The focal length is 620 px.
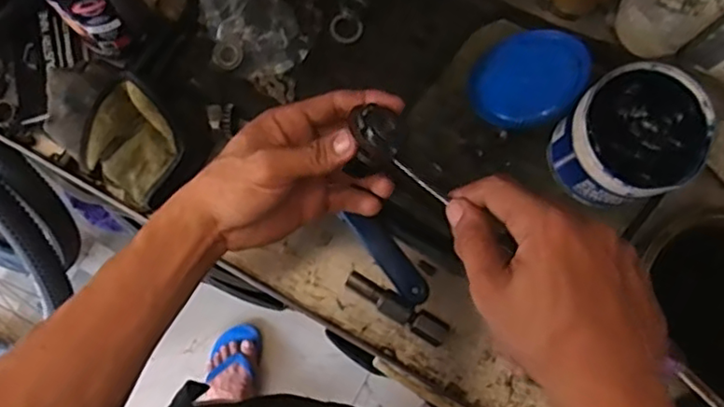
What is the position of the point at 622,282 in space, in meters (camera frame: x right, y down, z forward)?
(0.131, 0.040, 0.314)

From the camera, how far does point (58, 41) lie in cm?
56.1

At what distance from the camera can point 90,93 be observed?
1.658 feet

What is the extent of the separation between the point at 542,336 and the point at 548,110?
27.6cm

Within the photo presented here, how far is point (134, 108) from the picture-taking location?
50.3 centimetres

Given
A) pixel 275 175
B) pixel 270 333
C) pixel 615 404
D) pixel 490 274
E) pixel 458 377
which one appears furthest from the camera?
pixel 270 333

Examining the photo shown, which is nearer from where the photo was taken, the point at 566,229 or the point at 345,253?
the point at 566,229

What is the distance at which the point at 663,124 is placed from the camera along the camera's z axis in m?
0.520

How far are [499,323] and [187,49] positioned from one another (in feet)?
1.290

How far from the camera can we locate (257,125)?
428mm

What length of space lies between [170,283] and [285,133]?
0.126 meters

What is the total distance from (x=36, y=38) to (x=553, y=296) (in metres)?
0.508

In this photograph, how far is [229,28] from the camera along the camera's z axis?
1.727 feet

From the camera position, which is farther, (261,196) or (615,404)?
(261,196)

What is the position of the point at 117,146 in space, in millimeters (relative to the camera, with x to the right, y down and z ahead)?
(-200, -47, 509)

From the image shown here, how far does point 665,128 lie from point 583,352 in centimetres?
30.3

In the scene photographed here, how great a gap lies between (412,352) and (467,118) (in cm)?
21.3

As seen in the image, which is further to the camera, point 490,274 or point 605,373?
point 490,274

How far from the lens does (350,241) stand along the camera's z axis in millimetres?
543

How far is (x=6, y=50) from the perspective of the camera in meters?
0.565

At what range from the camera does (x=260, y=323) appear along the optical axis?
134.2cm

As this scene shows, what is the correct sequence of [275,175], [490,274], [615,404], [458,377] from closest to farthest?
1. [615,404]
2. [490,274]
3. [275,175]
4. [458,377]

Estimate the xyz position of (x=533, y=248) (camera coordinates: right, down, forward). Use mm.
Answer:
(86, 23, 314)
